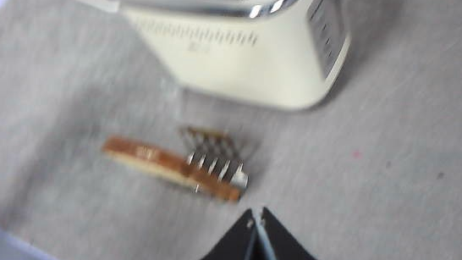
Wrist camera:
Are the gripper and the toaster aligned to within 30 mm? Write 1 for yes and 0 for no. -> 0
Depth of the toaster from the viewer? -> Around 364 mm.
